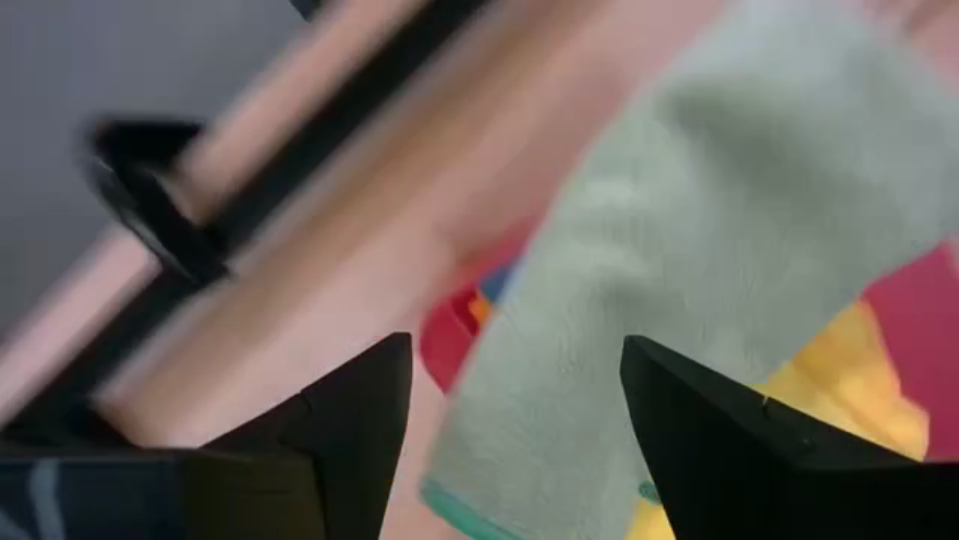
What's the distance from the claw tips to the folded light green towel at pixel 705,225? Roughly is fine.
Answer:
14cm
